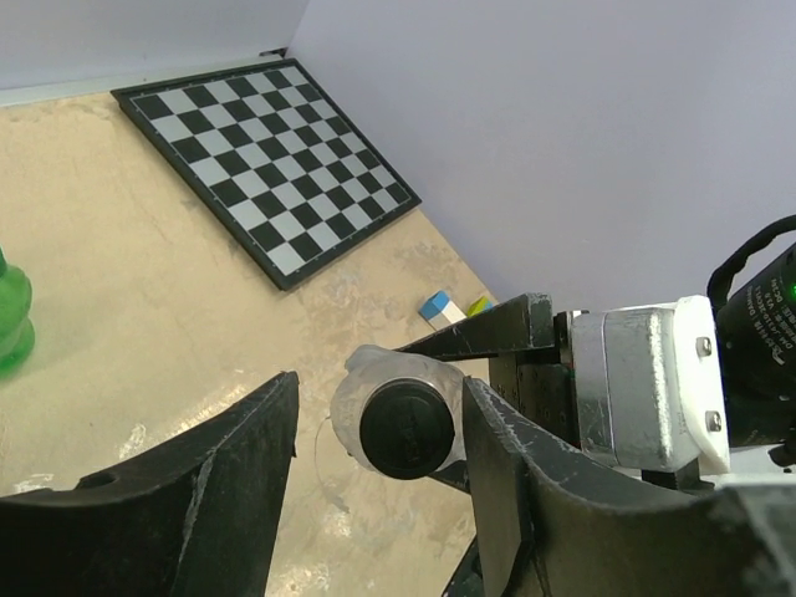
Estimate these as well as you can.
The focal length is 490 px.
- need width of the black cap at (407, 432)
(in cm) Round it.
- 3 centimetres.
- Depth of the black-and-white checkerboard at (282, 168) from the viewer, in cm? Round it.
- 66 centimetres.
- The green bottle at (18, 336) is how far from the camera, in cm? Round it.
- 37 centimetres.
